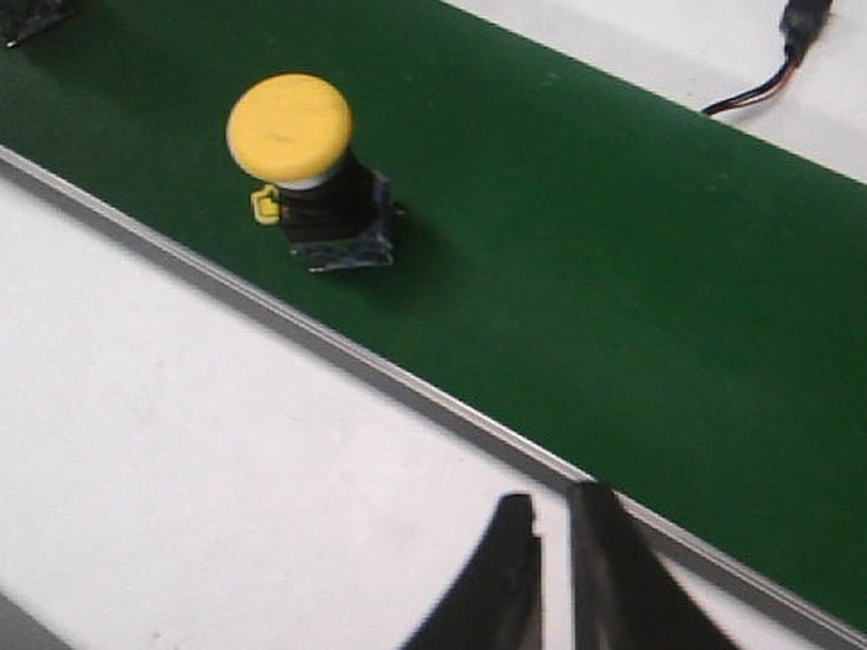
How big is the sideways gap from the hand to the yellow button @ x=291, y=126, and which way? Give it in cm.
left 8

On which side, left or right, of the fingers is the black connector @ x=808, y=6?
right

How far away does the black connector @ x=808, y=6 sit from the point where this was shot? Give it in cm. Digits only.
43

How far should I advance the hand so its fingertips are level with the yellow button @ x=291, y=126? Give it in cm. Digits only.
17

